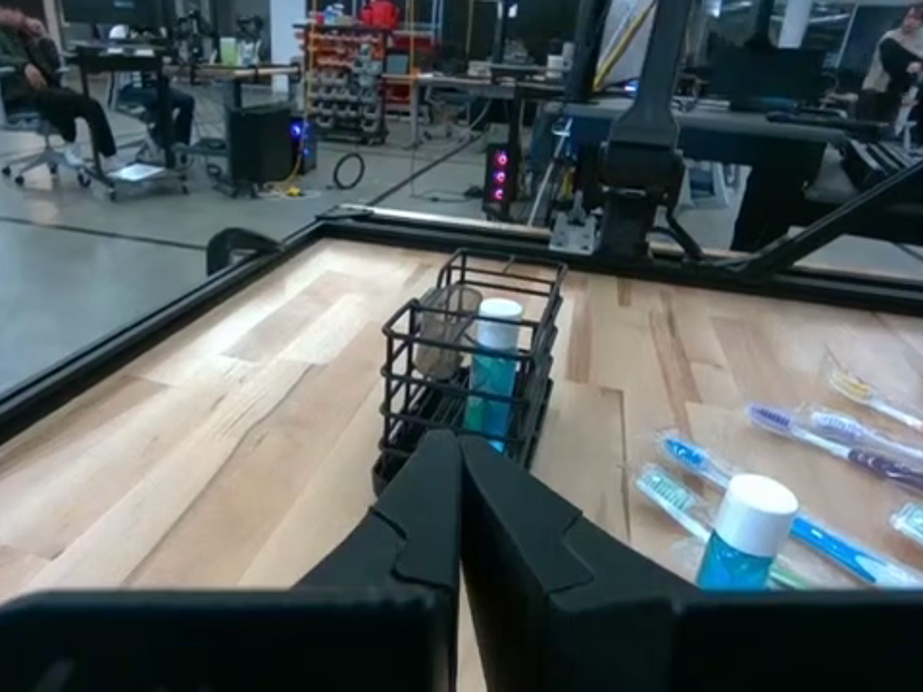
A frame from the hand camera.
Operator: How far is the white-capped blue bottle at (760, 508) from where the fingertips are?
Robot: 16.5 cm.
